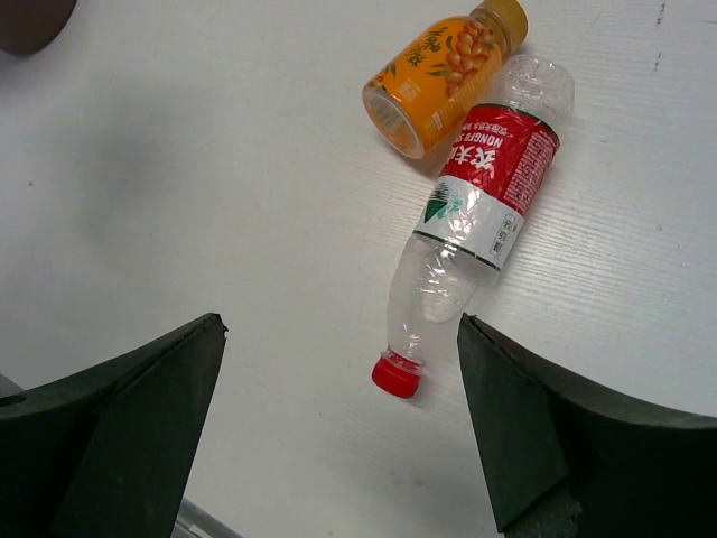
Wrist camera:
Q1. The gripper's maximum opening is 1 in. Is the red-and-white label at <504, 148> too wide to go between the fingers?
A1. yes

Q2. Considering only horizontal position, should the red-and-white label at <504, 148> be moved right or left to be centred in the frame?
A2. left

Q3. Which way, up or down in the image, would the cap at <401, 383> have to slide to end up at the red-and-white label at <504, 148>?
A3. up

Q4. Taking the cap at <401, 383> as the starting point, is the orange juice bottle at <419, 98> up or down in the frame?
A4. up

